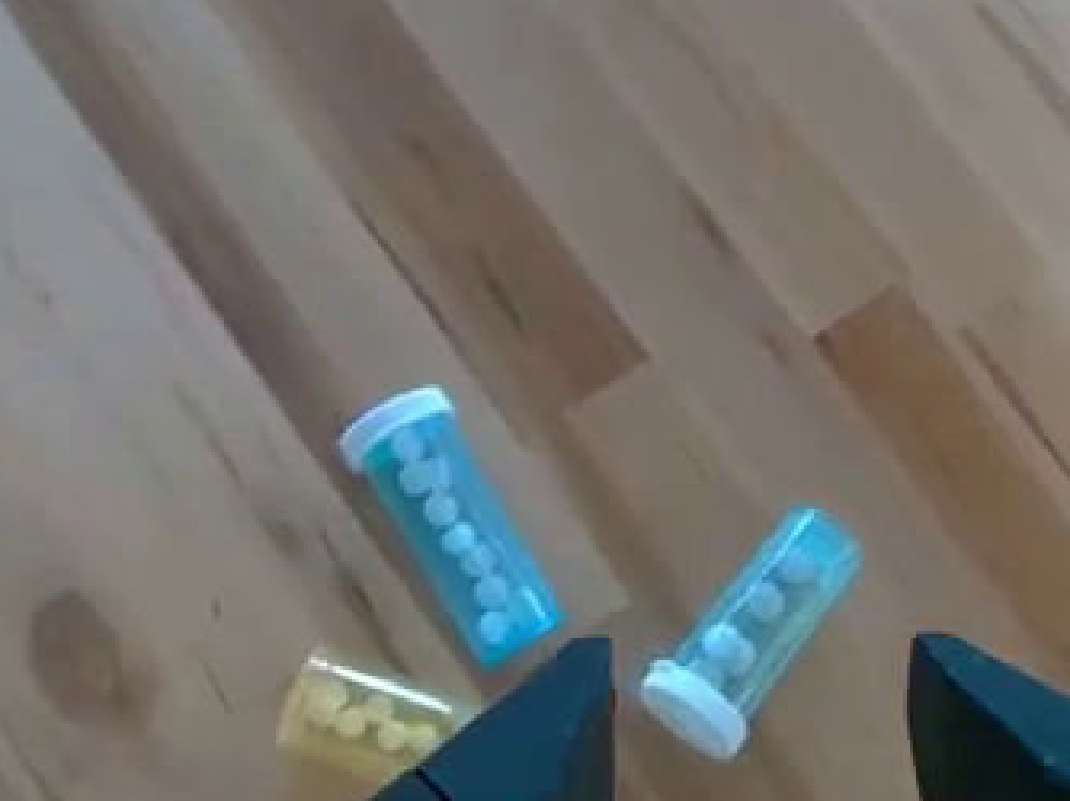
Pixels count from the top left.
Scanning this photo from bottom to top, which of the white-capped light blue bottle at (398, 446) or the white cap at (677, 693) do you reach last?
the white-capped light blue bottle
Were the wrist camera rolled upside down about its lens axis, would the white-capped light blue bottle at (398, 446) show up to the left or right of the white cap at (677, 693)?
right
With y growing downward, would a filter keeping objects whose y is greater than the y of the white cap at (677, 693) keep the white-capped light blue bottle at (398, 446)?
no
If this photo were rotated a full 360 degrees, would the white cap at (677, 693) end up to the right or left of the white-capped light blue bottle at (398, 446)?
right
